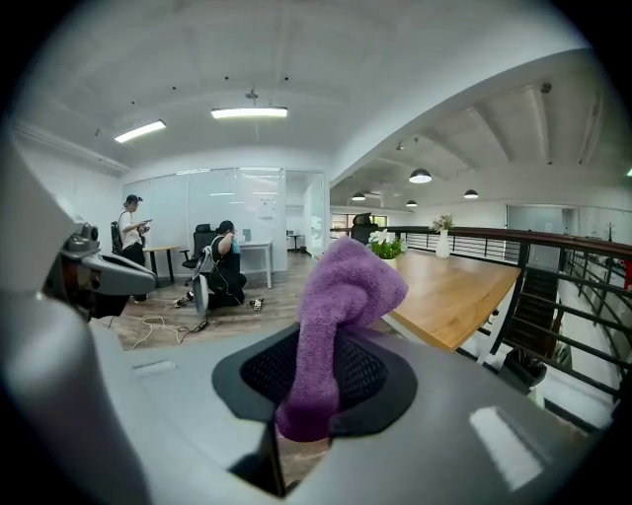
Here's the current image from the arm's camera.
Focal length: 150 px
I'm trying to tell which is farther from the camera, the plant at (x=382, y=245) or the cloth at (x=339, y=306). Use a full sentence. Given the plant at (x=382, y=245) and the cloth at (x=339, y=306), the farther one from the lens is the plant.
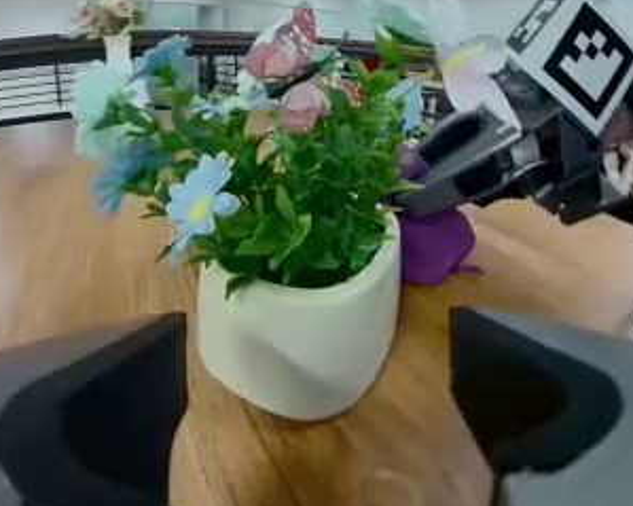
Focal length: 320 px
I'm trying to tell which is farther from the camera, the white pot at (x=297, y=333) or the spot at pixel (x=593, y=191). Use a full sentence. Given the white pot at (x=297, y=333) and the spot at pixel (x=593, y=191), the farther one from the lens is the spot at pixel (x=593, y=191).
